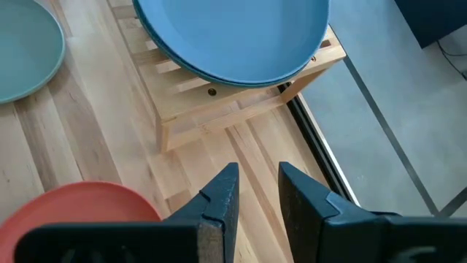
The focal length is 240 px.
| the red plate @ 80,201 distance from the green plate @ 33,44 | 24.9cm |
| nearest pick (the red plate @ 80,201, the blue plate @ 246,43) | the blue plate |
